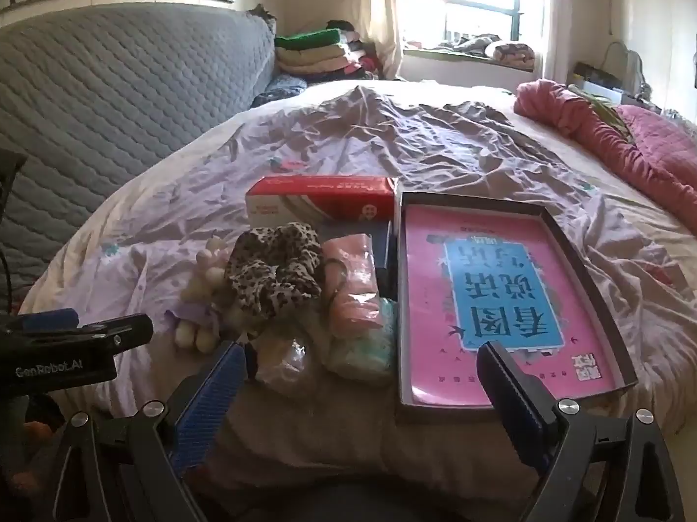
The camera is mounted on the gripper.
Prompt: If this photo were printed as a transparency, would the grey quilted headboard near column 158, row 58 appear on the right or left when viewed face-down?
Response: right

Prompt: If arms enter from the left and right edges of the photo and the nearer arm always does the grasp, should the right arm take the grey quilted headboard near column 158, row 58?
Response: no

